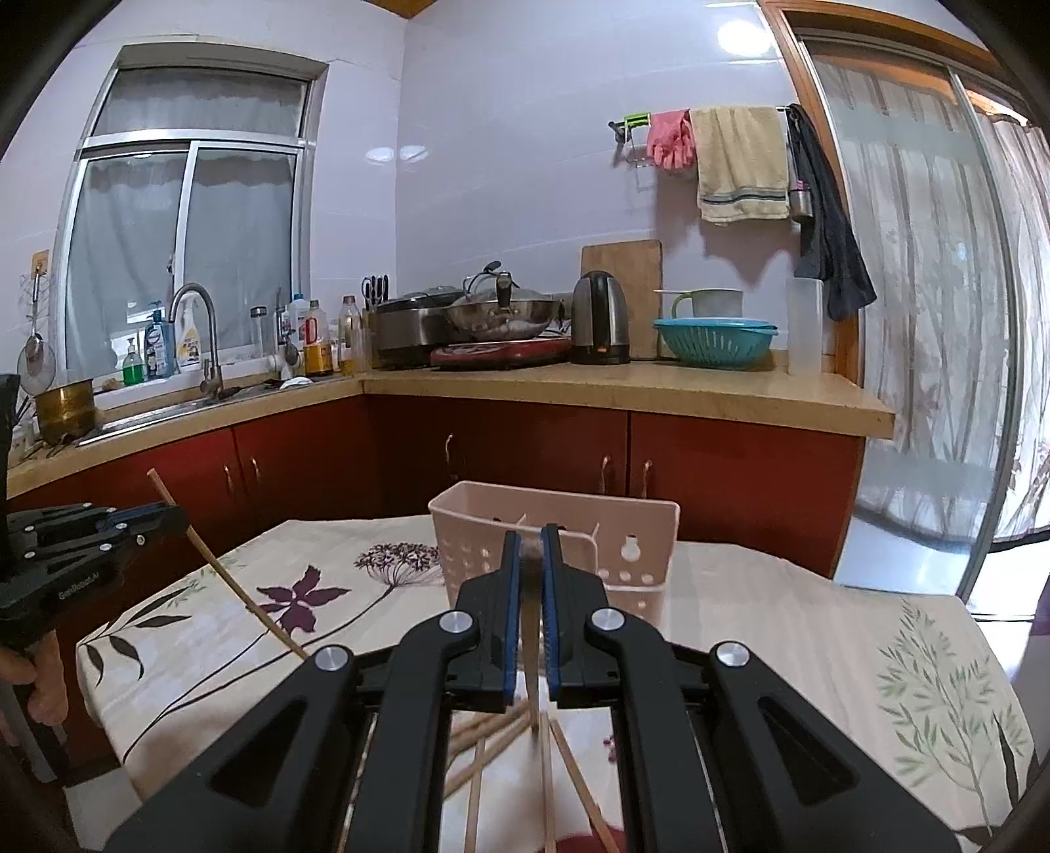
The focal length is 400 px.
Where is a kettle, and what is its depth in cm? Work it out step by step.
Location: (599, 306)
Edge pixels: (571, 317), (627, 317)
Span in pixels = 627 - 571 = 56 px
Actual span ≈ 13.5 cm
Depth = focal length × actual span / span in pixels = 400 × 13.5 / 56 = 96.4 cm
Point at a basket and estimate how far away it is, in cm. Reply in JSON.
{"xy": [705, 342], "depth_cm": 78.4}
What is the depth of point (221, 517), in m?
0.694
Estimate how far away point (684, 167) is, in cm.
82.7
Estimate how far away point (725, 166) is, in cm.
76.9
